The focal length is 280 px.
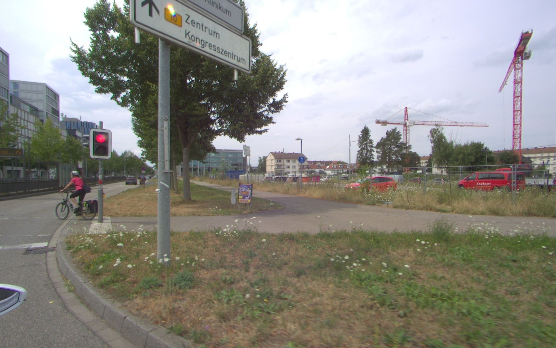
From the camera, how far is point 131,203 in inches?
638

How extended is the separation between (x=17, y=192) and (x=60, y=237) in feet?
67.3

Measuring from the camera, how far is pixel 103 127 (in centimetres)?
1016

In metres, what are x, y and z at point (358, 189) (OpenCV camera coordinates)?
(5.28, 0.66, 18.73)

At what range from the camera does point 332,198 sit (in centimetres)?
1824

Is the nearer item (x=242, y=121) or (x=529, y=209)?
(x=529, y=209)

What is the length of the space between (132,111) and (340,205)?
11.6 m

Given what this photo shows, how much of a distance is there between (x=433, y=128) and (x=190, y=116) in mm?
66524

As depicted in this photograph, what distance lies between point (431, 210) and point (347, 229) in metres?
5.73

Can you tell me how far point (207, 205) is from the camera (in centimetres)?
1533

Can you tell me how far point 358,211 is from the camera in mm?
12615

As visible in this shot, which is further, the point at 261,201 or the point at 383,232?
the point at 261,201

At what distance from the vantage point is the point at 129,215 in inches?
463

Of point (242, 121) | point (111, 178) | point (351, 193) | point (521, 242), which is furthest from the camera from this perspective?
point (111, 178)

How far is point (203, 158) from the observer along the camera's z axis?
26.8 meters

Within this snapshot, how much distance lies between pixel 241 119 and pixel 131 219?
6663mm

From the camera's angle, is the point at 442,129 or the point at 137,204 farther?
the point at 442,129

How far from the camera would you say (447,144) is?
205 feet

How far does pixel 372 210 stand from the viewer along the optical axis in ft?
41.6

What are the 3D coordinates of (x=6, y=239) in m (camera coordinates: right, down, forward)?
(-6.79, 1.46, 7.10)

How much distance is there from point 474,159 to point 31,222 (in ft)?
248

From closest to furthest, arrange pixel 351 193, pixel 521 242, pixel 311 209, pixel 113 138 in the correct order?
pixel 521 242, pixel 113 138, pixel 311 209, pixel 351 193

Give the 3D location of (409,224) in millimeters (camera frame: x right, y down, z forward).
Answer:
(4353, 1417, 9418)
